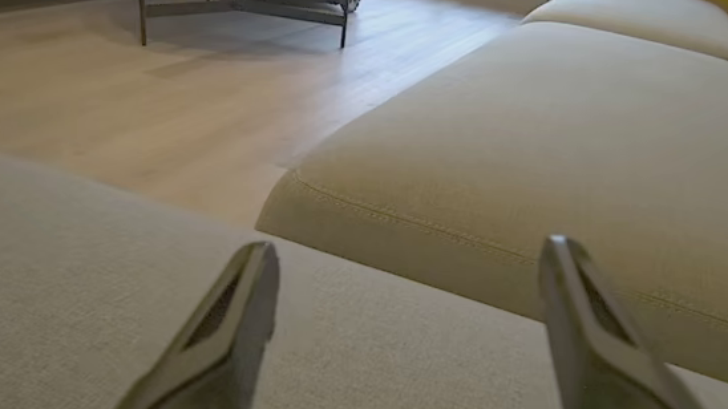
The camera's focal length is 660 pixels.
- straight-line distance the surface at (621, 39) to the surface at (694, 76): 25.8 cm
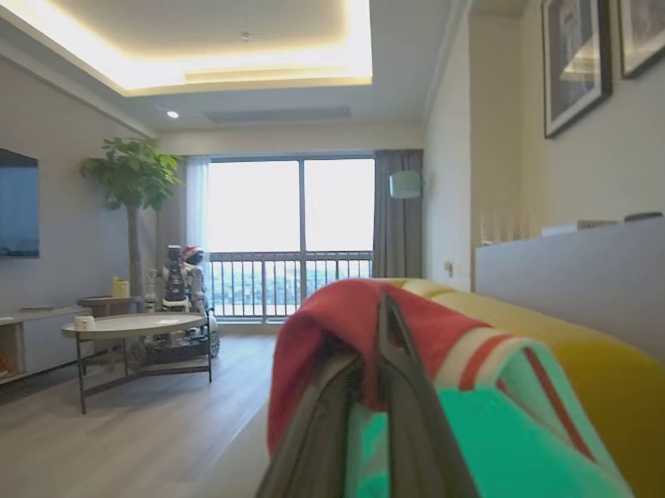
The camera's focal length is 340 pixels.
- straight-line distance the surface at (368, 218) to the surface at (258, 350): 175.2 cm
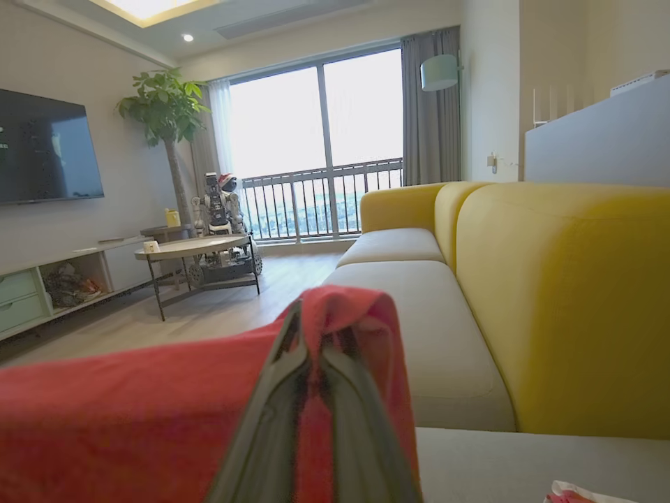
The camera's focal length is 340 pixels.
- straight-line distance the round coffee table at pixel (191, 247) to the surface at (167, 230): 90.9 cm
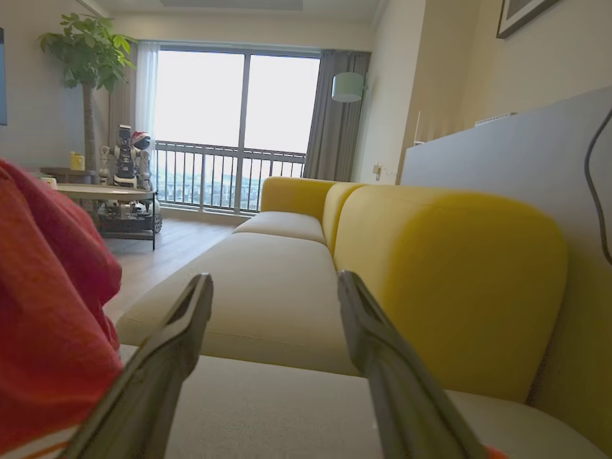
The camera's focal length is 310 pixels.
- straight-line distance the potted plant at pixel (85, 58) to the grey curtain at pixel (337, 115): 253.0 cm
